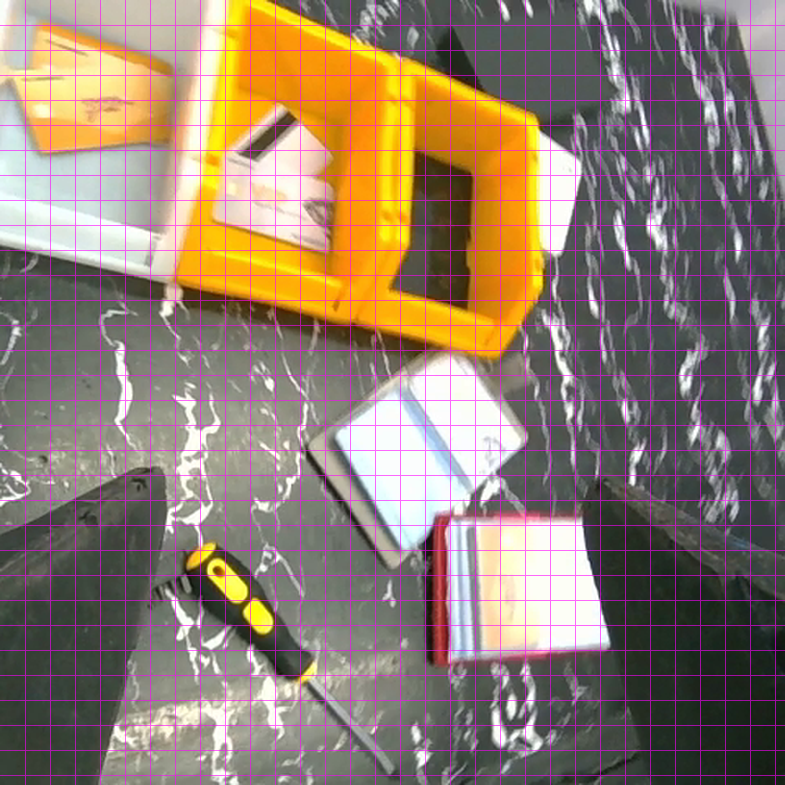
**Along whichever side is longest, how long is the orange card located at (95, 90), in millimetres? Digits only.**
88

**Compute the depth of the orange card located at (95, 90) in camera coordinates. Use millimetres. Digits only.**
450

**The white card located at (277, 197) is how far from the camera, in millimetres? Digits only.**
498

